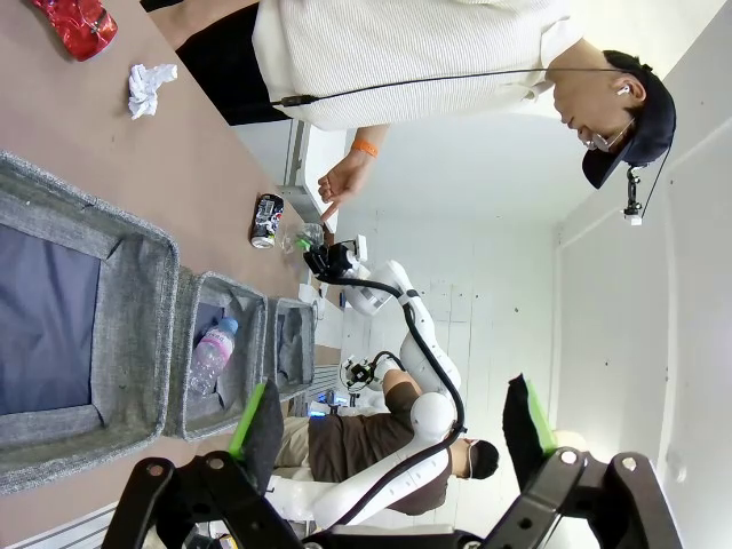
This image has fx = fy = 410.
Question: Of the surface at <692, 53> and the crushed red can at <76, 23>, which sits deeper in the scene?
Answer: the surface at <692, 53>

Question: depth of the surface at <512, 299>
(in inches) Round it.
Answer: 147 in

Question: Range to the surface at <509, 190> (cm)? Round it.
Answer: 330 cm

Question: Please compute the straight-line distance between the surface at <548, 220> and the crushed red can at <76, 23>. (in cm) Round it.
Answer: 400 cm

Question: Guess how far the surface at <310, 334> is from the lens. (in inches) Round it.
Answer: 43 in

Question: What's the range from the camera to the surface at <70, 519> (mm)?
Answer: 308 mm

